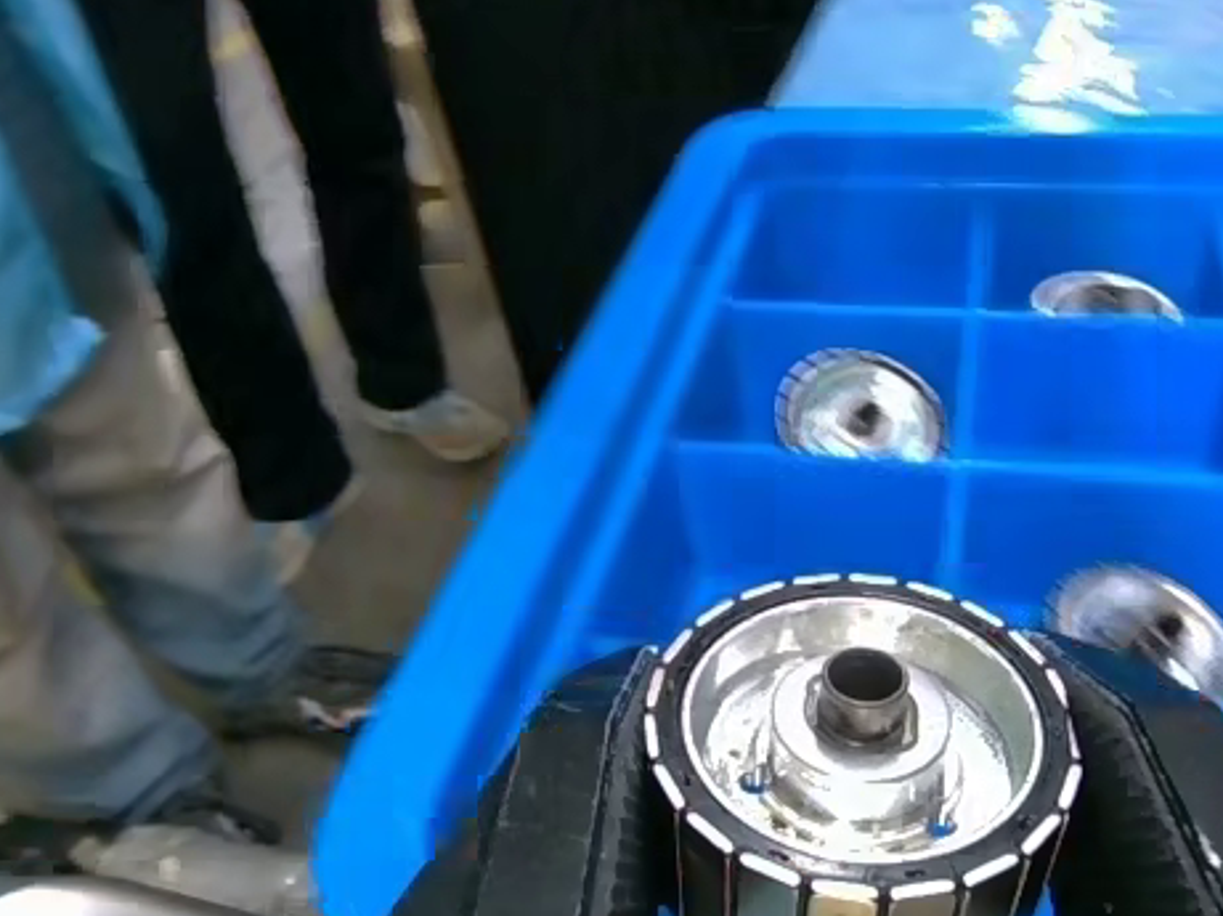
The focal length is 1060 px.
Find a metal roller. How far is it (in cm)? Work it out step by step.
Position in the image: (866, 760)
Opposite edges: (667, 805), (1070, 805)
Size in the image = 1070 - 667 = 403 px
Actual size ≈ 3.0 cm
Depth = focal length · actual size / size in the image = 1060 · 3.0 / 403 = 7.9 cm
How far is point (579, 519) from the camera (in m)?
0.16
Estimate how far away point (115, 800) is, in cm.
91.4
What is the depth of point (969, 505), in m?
0.18
